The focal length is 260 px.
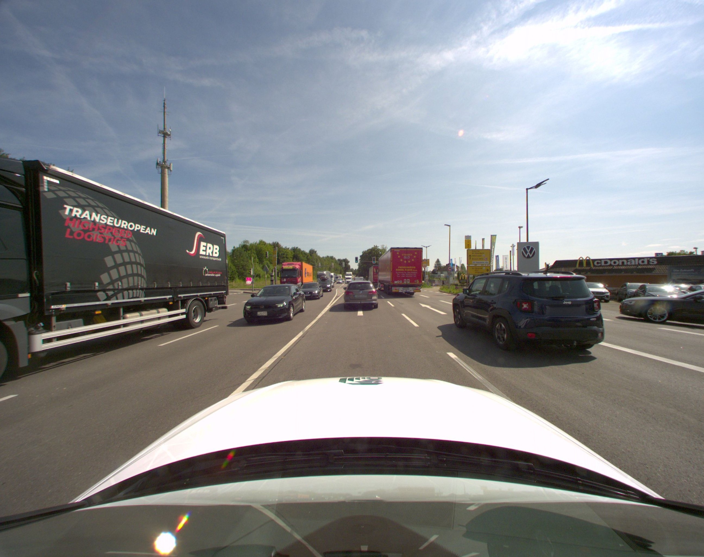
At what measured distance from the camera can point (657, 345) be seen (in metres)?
5.66

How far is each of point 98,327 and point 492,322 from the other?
8905 millimetres

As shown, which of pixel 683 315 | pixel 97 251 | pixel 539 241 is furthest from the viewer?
pixel 539 241

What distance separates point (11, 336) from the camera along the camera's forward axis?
4417 mm

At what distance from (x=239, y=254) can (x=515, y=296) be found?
6310 cm

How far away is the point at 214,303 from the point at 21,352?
6.61 m

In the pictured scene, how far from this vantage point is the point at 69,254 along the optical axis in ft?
17.8

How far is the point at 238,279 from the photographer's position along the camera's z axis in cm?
5917

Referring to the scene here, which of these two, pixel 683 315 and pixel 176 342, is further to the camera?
pixel 683 315

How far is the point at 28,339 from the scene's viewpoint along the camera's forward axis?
4639 millimetres

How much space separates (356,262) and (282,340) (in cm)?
5282

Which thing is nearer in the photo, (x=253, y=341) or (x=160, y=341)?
(x=253, y=341)

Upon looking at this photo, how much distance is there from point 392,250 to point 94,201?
57.3ft

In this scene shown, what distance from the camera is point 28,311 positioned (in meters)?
4.62

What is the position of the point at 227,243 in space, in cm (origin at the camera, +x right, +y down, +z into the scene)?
(-605, -155, 1229)

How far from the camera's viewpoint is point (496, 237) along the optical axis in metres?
43.2

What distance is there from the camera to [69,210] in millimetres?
5355

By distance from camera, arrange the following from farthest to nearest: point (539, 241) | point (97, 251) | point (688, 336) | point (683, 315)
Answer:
point (539, 241), point (683, 315), point (688, 336), point (97, 251)

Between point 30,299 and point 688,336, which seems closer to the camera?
point 30,299

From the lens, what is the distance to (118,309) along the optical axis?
7.30 meters

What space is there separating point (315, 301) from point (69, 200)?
14.5 metres

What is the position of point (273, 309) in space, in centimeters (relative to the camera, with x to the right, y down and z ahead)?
(-316, 124, 1000)

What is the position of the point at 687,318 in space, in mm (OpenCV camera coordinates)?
(10719, 1326, 8530)
